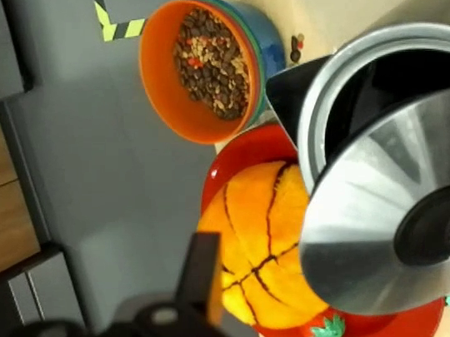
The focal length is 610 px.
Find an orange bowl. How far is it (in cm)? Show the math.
Pixel: (191, 119)
Opposite edges: (166, 3), (232, 136)
Apparent size = √((232 - 166)² + (136 - 3)²) = 148 px
True size ≈ 12.2 cm
Depth = focal length · true size / apparent size = 610 · 12.2 / 148 = 50.3 cm
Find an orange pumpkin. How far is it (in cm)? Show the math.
Pixel: (254, 212)
Opposite edges: (245, 169), (273, 328)
Apparent size = √((273 - 245)² + (328 - 169)²) = 161 px
True size ≈ 13.8 cm
Depth = focal length · true size / apparent size = 610 · 13.8 / 161 = 52.3 cm
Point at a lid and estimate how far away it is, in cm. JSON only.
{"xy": [428, 195], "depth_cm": 20.5}
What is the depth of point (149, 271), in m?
2.497
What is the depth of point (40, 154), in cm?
258.9
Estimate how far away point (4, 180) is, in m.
2.505
